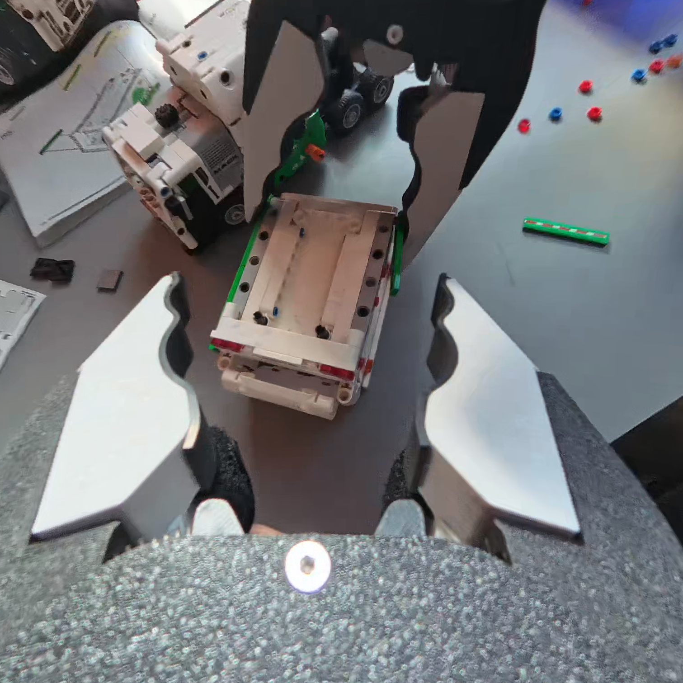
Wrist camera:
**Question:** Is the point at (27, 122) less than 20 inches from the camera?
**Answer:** Yes.

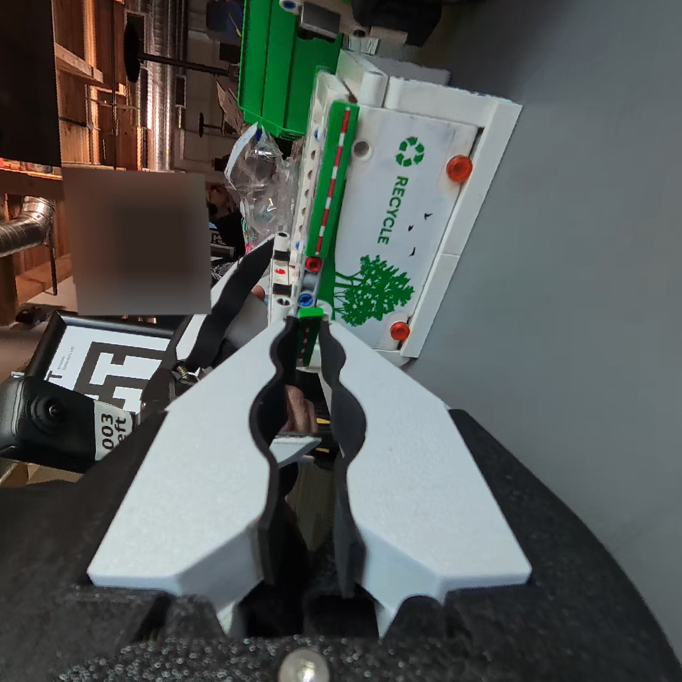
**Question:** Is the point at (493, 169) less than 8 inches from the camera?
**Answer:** Yes.

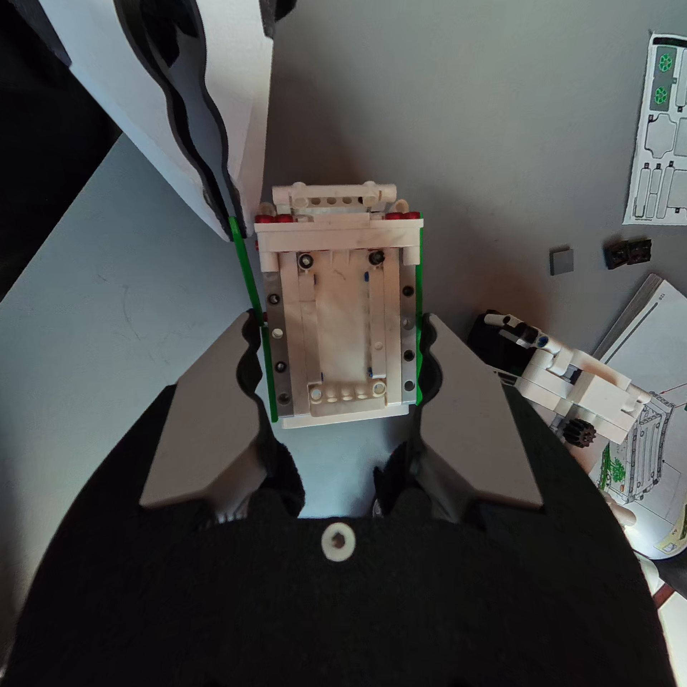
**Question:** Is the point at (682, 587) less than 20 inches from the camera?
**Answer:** Yes.

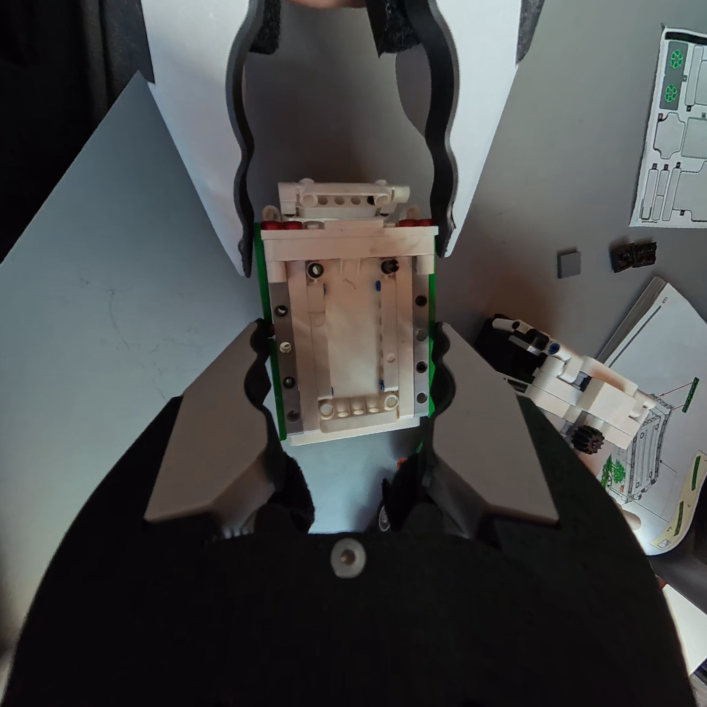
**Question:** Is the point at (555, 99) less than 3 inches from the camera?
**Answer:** No.

